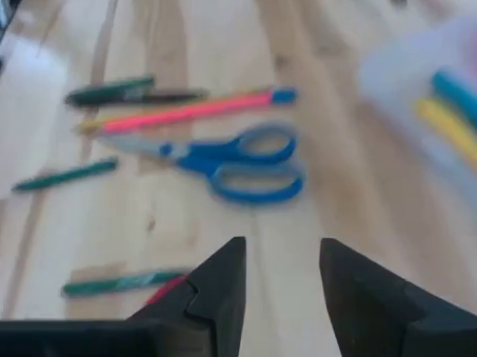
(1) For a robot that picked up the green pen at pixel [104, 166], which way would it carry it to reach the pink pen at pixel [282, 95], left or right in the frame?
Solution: right
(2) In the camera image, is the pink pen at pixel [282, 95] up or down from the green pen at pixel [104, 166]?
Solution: up
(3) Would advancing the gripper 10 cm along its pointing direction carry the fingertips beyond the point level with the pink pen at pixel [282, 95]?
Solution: Nope
